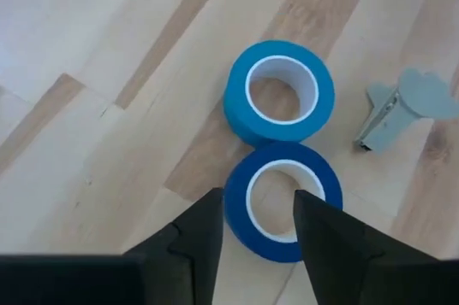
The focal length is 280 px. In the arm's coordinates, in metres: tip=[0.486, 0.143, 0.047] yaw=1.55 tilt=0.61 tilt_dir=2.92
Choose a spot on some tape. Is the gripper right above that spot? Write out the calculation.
Tape: pixel (283, 200)
Spot straight below the gripper: (244, 203)
Error right in the image ≈ 0.028 m
Error up in the image ≈ 0.004 m
Image right, in the arm's axes = (cos(yaw), sin(yaw)) = (cos(1.55), sin(1.55)) = (0.021, 1.000)
Image up, in the arm's axes = (-sin(yaw), cos(yaw)) = (-1.000, 0.021)
Move = error right · image right + error up · image up = 0.028 · (0.021, 1.000) + 0.004 · (-1.000, 0.021) = (-0.003, 0.028) m
Goal = tip + move = (0.486, 0.143) + (-0.003, 0.028) = (0.483, 0.171) m
Length of the move = √((-0.003)² + 0.028²) = 0.028 m
Lined up (within 0.02 m)? 0.028 ≥ 0.02, so no
